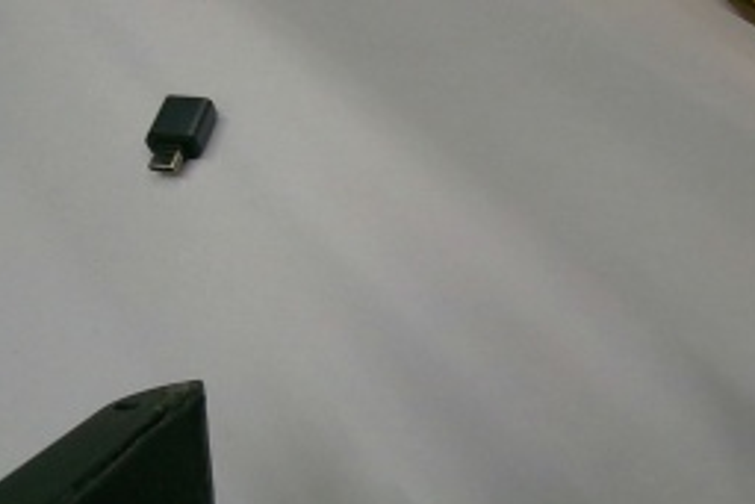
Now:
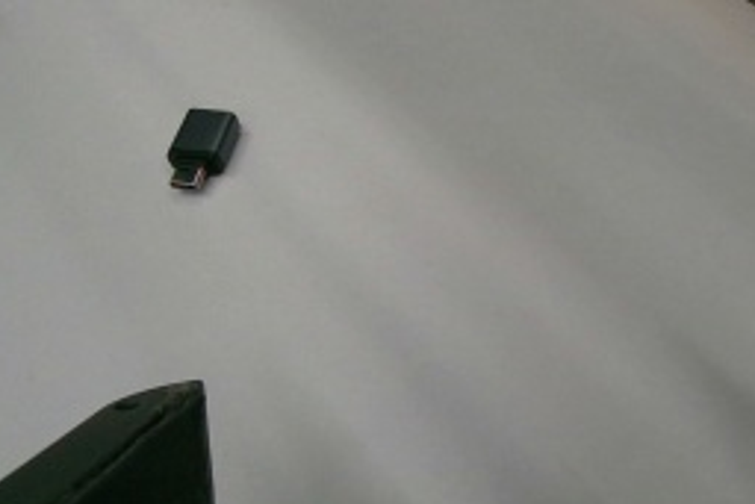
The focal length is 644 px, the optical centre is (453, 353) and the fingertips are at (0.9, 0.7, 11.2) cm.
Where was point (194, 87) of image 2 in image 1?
[172, 75]
